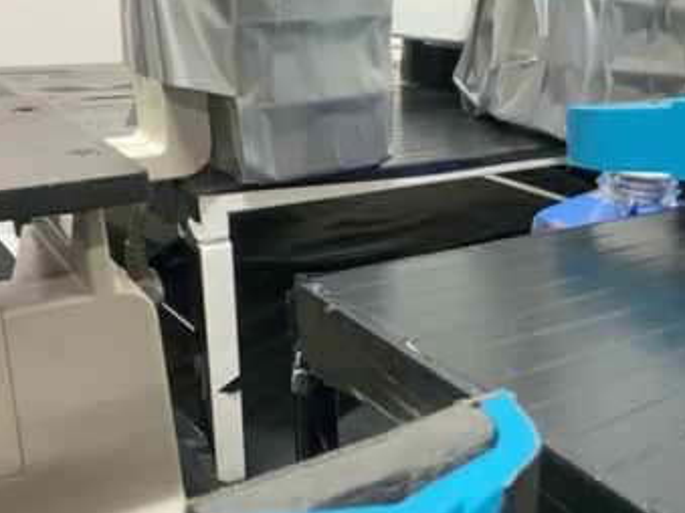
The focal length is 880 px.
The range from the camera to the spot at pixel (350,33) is 41.5 cm.
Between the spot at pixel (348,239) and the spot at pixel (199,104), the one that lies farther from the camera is the spot at pixel (348,239).
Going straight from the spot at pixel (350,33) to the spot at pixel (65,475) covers 23.4 cm.
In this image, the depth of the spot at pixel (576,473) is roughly 18.6 cm.
